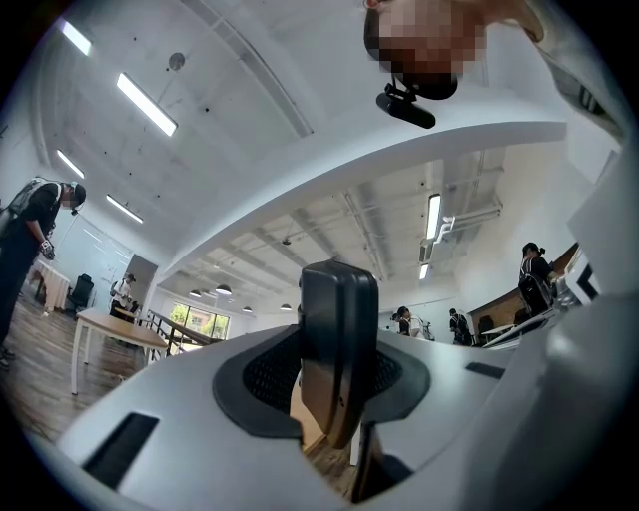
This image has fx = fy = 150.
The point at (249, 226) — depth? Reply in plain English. The point at (249, 226) is at a depth of 62.0 in.
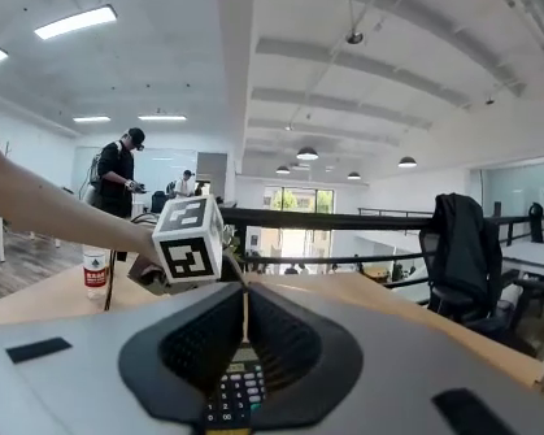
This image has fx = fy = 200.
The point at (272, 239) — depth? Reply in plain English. The point at (272, 239) is at a depth of 304.6 in.
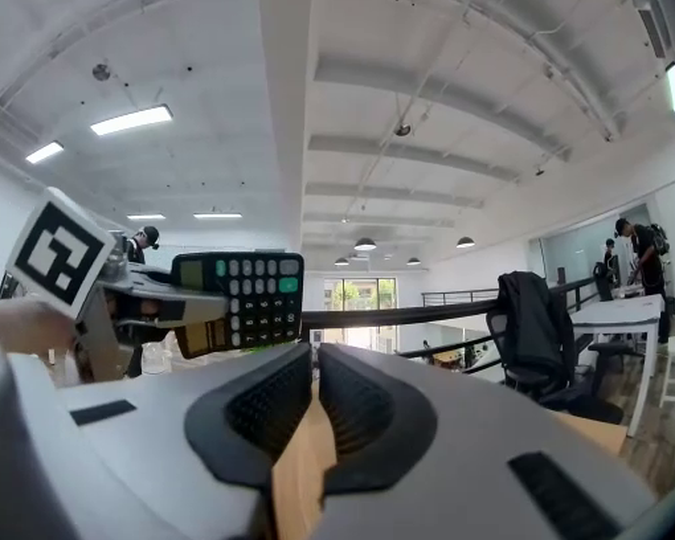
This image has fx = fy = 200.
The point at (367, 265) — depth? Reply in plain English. The point at (367, 265) is at a depth of 291.2 in.
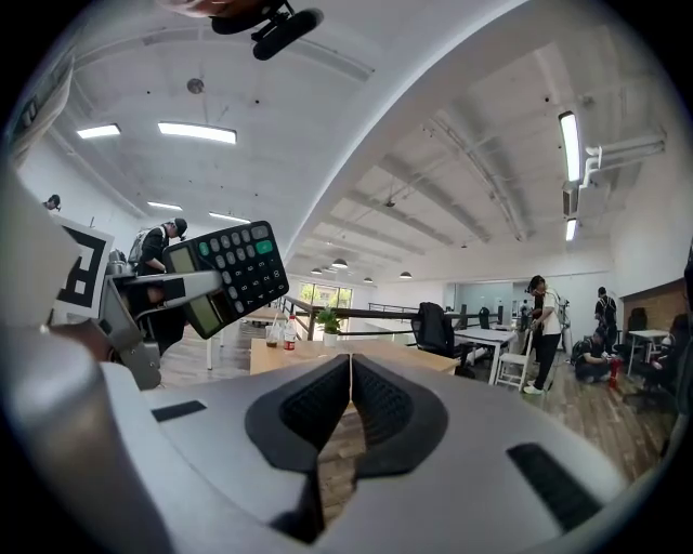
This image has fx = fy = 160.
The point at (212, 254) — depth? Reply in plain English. The point at (212, 254) is at a depth of 6.9 in.
